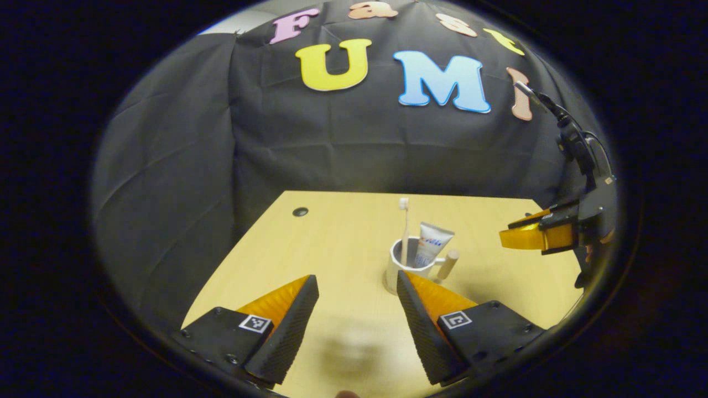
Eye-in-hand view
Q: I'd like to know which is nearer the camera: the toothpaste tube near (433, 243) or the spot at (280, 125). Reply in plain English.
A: Checking the toothpaste tube near (433, 243) against the spot at (280, 125), the one with less depth is the toothpaste tube near (433, 243).
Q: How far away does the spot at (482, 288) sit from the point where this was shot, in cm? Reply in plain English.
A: In camera coordinates, the spot at (482, 288) has a depth of 27.2cm.
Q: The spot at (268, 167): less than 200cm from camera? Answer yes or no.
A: Yes.
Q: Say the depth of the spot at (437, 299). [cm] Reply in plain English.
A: From where the picture was taken, the spot at (437, 299) is about 8.8cm away.
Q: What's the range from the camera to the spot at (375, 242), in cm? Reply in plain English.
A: The image puts the spot at (375, 242) at a depth of 45.3cm.
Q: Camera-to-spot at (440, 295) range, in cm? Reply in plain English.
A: Relative to the camera, the spot at (440, 295) sits at a depth of 9.3cm.
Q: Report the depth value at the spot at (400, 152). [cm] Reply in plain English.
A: The depth of the spot at (400, 152) is 71.5cm.
